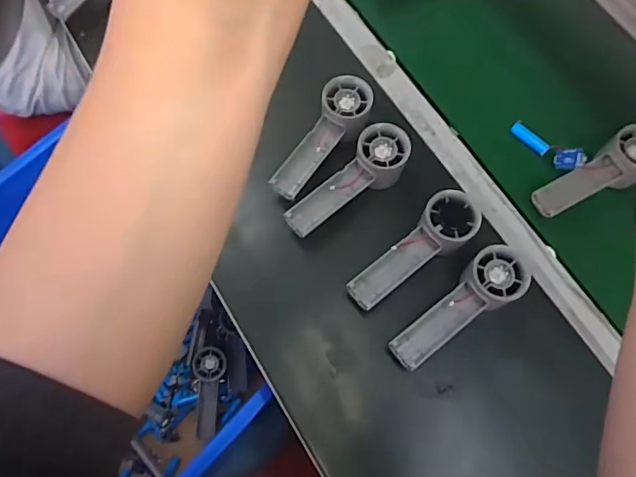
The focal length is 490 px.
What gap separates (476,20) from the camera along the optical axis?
2.138 feet

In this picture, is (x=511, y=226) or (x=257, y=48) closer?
(x=257, y=48)

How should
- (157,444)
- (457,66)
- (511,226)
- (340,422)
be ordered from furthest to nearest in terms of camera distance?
(157,444) → (457,66) → (511,226) → (340,422)

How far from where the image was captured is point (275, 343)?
20.82 inches

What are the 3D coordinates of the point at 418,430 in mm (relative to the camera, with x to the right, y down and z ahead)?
(104, 198, 509)

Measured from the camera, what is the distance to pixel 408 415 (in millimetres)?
514

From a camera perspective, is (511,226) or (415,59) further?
(415,59)

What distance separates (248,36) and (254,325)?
393mm

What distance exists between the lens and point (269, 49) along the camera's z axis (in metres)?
0.186

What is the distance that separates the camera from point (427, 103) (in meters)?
0.616

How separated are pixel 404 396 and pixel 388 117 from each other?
1.079 ft

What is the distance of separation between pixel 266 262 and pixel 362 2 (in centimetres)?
39.2

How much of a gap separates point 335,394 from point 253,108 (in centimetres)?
39.6

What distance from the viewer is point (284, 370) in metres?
0.519

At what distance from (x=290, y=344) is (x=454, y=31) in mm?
459

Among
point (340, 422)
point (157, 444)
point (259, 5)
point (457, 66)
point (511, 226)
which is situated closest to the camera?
point (259, 5)

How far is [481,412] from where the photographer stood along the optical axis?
1.650 ft

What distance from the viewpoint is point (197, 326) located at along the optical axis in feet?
2.837

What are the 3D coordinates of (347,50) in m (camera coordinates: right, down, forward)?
(0.039, -0.248, 0.651)

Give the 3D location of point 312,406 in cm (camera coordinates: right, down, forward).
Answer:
(-0.6, 17.3, 50.8)

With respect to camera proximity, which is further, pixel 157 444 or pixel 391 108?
pixel 157 444

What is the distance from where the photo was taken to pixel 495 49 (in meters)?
0.636

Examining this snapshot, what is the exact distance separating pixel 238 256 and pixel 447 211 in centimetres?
22.8
